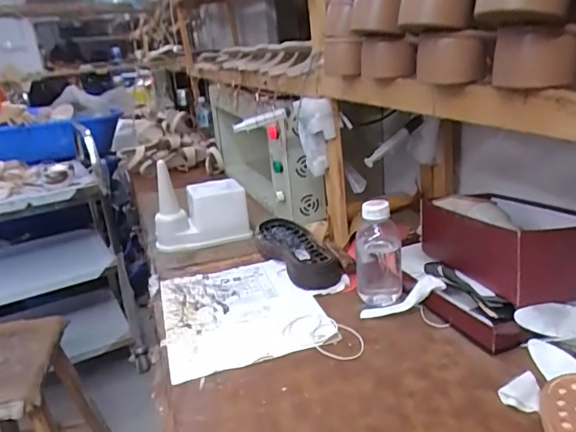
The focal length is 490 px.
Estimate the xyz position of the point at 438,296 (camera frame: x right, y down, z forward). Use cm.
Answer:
(21.1, 11.3, 68.2)

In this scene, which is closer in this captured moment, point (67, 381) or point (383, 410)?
point (383, 410)

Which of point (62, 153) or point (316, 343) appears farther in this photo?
point (62, 153)

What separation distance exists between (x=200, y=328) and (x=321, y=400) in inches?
9.51

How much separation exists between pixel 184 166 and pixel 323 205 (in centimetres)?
77.7

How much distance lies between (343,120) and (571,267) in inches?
14.95

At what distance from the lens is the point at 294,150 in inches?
39.38

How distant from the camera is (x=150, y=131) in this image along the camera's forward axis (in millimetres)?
1708

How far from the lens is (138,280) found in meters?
2.262

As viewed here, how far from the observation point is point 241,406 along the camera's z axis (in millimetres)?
564

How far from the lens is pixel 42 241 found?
1960 millimetres

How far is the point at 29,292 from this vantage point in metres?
1.554

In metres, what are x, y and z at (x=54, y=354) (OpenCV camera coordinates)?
(-0.606, 0.361, 1.262)

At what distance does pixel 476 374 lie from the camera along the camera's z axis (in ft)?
1.895

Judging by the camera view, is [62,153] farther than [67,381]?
Yes

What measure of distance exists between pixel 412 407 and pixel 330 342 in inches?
5.89

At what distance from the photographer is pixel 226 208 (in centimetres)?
104.7

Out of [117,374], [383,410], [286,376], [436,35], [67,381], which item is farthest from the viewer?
[117,374]

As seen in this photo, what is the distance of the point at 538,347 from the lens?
59.3 centimetres

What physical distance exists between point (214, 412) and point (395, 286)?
13.45 inches

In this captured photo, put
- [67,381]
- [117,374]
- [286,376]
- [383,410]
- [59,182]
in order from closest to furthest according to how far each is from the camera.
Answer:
[383,410], [286,376], [67,381], [59,182], [117,374]

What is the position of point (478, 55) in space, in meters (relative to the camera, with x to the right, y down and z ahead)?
(0.186, -0.157, 0.476)

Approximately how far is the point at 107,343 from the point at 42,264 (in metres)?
0.353
